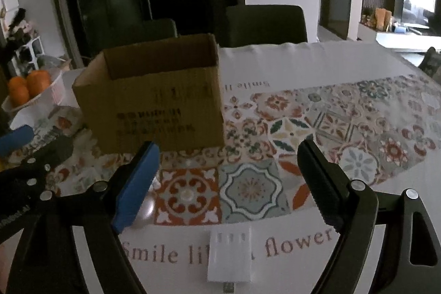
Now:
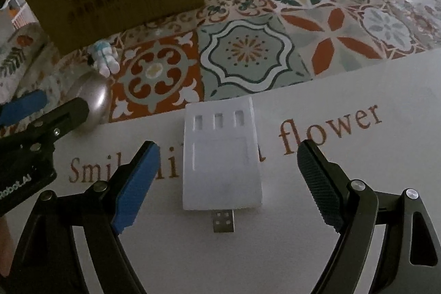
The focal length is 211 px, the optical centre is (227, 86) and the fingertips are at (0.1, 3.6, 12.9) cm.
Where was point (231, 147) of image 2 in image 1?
[236, 252]
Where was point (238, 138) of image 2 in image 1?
[240, 248]
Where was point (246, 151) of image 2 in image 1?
[244, 254]
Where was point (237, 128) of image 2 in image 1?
[240, 242]
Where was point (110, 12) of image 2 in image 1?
[152, 138]
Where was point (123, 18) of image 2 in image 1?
[161, 144]
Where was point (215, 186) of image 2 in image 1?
[225, 271]
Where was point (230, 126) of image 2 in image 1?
[237, 241]
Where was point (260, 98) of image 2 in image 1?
[256, 224]
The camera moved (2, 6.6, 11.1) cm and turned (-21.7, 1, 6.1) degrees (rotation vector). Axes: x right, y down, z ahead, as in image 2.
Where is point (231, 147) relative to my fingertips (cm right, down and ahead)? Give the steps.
Same point in image 1: (236, 252)
Lens distortion: too large to triangulate
Depth by eye ≈ 12.6 cm
Right of the camera ≈ 0.2 cm
Down from the camera ≈ 3.8 cm
From the fingertips = (right, down, depth) - fingertips = (0.2, 3.8, 12.6) - (0.1, 3.6, 12.9) = (0.1, 0.2, -0.3) cm
Between the fingers? yes
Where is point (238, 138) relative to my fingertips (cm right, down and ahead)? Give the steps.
Same point in image 1: (240, 248)
Lens distortion: too large to triangulate
Depth by eye ≈ 12.9 cm
Right of the camera = (x - centre x) · depth / focal length = (238 - 227) · 12.9 / 211 = 0.7 cm
Down from the camera = (y - centre y) · depth / focal length = (138 - 86) · 12.9 / 211 = 3.2 cm
From the fingertips = (right, down, depth) - fingertips = (0.7, 3.2, 12.9) - (0.1, 3.6, 12.9) = (0.6, -0.4, 0.0) cm
Between the fingers? yes
